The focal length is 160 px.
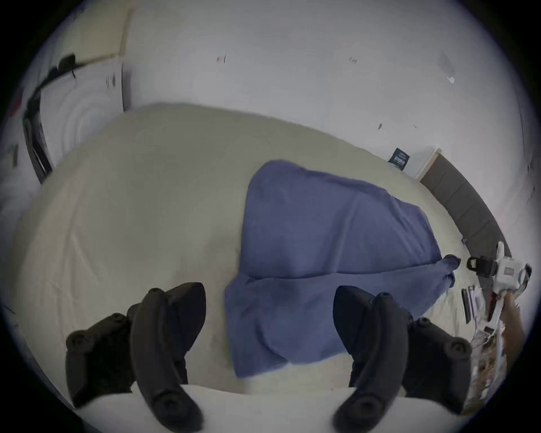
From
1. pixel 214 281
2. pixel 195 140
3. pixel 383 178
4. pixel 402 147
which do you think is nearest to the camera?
pixel 214 281

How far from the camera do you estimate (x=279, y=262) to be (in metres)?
0.218

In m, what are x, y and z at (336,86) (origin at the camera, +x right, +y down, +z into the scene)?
(0.345, -0.687, 0.612)

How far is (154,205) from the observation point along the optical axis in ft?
0.716

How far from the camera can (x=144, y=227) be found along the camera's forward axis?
190mm

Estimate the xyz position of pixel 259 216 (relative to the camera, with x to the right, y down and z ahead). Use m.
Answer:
(-0.018, -0.001, 0.257)

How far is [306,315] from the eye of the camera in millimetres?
175

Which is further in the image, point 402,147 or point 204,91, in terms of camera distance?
point 402,147

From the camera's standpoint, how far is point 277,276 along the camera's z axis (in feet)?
0.673

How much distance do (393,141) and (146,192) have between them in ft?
4.200

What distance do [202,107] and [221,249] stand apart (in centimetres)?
79.0

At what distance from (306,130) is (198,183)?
662mm

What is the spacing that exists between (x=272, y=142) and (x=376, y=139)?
2.616 feet

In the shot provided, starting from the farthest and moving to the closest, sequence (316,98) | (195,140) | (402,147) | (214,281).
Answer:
(402,147) > (316,98) > (195,140) > (214,281)

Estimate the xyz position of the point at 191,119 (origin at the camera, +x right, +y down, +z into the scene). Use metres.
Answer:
(-0.303, -0.372, 0.486)

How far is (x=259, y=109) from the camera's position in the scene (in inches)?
29.05

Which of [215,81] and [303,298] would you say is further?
[215,81]

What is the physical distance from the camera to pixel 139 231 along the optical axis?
7.19 inches

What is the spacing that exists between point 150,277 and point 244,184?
0.225 meters

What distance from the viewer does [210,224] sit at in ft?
0.739

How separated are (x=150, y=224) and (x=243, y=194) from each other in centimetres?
16.5

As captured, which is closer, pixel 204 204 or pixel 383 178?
pixel 204 204

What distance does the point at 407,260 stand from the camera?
27.6 cm
